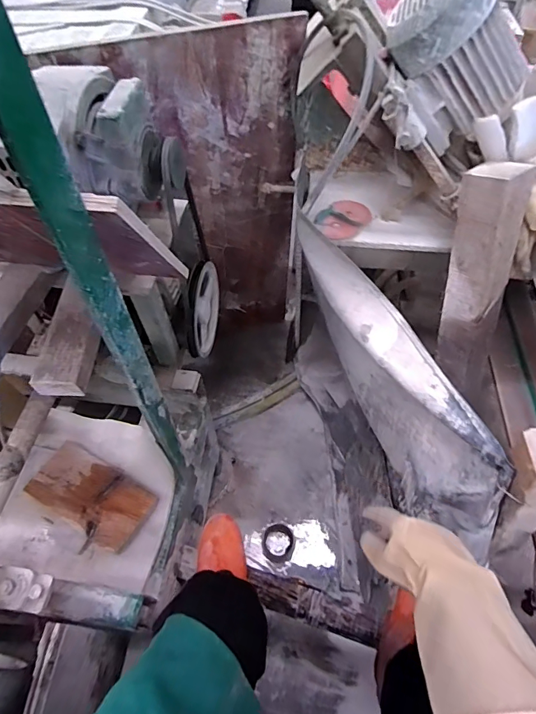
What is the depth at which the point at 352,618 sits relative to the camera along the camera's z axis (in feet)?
2.490

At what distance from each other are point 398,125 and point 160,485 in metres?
0.759

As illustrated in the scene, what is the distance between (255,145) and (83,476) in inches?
31.34

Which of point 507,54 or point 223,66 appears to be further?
point 223,66

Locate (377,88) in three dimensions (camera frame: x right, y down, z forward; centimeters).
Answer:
(17.5, -42.9, 67.7)

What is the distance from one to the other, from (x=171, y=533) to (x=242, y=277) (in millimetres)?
783

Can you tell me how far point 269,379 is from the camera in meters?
1.439

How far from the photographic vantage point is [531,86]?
2.231 feet

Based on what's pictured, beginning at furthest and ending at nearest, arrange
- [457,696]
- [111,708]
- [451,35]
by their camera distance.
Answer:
[451,35], [111,708], [457,696]

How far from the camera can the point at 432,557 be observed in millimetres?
392

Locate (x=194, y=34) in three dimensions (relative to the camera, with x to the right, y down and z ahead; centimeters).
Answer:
(-13.1, -57.1, 75.1)

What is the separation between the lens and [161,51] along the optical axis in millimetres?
751

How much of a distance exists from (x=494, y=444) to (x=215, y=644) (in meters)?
0.450

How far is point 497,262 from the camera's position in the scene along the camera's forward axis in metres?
0.728

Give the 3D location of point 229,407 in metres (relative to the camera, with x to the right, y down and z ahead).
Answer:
(-0.120, 0.158, 1.323)

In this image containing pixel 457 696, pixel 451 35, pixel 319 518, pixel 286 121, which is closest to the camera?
pixel 457 696

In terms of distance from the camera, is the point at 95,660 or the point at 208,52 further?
the point at 208,52

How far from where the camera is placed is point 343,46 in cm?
65.4

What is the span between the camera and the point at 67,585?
2.205 ft

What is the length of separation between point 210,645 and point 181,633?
1.24 inches

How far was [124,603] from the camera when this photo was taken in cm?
64.9

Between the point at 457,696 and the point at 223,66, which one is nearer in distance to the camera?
the point at 457,696

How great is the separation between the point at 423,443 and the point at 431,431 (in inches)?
2.17
